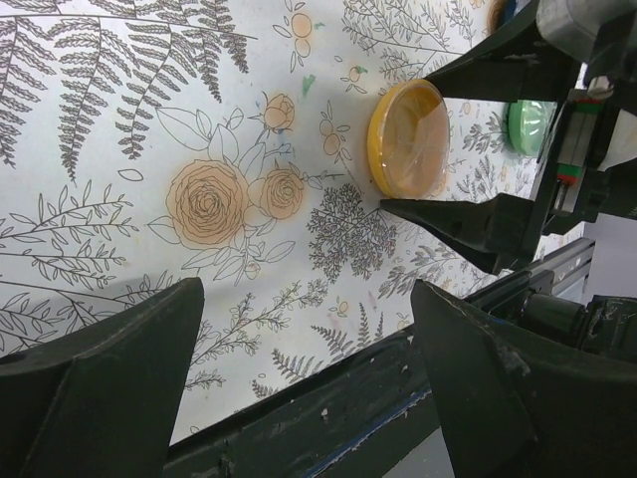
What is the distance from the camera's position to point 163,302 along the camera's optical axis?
0.382 ft

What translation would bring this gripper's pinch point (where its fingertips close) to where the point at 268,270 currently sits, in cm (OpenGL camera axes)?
(-2.1, 0.3, -5.6)

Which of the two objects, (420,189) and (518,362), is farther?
(420,189)

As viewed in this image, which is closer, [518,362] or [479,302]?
[518,362]

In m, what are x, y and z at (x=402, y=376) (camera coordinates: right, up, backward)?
(0.077, -0.112, -0.325)

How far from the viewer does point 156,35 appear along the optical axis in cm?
14.7

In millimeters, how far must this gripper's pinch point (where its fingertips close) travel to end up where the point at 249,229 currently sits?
57

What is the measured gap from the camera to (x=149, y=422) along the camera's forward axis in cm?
10.5

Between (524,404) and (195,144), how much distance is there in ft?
0.485

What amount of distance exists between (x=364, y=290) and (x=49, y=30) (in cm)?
20.9

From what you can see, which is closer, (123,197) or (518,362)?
(518,362)

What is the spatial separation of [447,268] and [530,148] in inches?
5.60

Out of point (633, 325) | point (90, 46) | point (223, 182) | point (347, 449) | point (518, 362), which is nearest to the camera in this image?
point (518, 362)

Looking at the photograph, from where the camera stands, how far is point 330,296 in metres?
0.241

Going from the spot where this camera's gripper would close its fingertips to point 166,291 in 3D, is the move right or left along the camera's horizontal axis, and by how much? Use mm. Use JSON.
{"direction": "left", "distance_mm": 46}

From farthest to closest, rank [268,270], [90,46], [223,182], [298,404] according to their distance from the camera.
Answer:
1. [298,404]
2. [268,270]
3. [223,182]
4. [90,46]

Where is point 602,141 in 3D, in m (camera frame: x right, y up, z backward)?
(0.108, 0.037, -0.143)

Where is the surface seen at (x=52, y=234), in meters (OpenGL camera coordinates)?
(-0.092, 0.003, -0.137)

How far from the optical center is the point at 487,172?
0.350 m

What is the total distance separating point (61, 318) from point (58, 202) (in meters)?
0.043

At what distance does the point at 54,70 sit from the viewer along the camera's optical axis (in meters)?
0.128

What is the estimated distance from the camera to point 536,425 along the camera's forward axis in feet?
0.220

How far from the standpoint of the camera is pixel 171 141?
0.159m

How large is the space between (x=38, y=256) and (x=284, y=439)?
17.8cm

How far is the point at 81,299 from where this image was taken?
0.147 m

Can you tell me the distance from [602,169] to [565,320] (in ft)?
1.110

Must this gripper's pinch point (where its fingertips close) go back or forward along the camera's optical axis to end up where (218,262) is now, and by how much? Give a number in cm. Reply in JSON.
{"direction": "forward", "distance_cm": 3.4}
